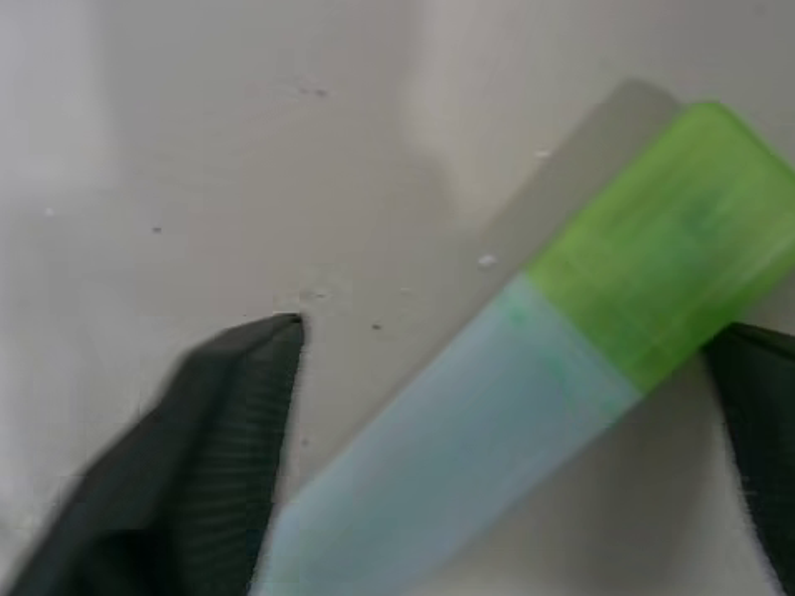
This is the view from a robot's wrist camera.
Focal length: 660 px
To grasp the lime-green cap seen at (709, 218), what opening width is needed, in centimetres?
3.3 centimetres
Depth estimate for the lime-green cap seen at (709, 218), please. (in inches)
3.3 inches
